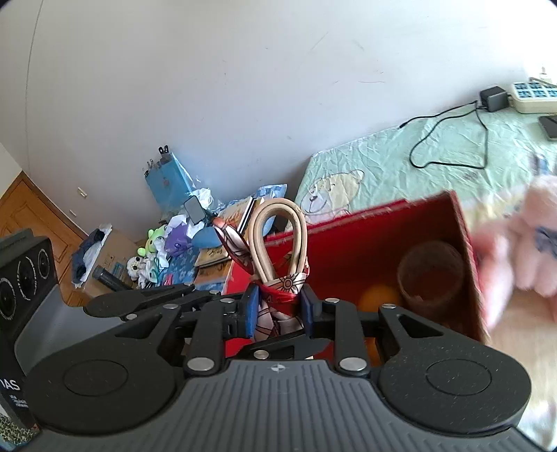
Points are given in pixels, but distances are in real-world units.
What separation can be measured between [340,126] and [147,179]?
826 millimetres

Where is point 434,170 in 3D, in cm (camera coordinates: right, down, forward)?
(29.4, -10.6, 42.4)

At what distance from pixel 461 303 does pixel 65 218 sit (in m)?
2.871

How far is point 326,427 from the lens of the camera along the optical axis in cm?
3.8

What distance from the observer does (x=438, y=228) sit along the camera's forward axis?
10.30 inches

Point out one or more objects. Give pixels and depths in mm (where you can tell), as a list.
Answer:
- orange ball (379, 299)
- patterned scarf (279, 299): 124 mm
- looped beige handle (279, 236): 350 mm
- red box (383, 243): 305 mm
- brown cup (432, 274): 306 mm

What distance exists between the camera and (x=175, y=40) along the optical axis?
54.9 cm

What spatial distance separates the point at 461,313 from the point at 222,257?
526 mm

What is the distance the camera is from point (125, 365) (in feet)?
0.161

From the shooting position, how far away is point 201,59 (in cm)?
58.8

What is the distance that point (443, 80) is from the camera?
0.447 m

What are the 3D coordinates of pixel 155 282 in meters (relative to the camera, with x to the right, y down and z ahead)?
(-0.462, 0.212, 0.869)

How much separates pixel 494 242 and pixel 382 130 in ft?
1.630

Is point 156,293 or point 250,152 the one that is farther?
point 250,152

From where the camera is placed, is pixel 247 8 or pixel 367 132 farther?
pixel 367 132

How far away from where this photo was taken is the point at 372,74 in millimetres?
508

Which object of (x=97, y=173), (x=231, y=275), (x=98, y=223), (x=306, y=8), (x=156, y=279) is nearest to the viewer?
(x=231, y=275)

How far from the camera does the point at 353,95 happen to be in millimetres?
567
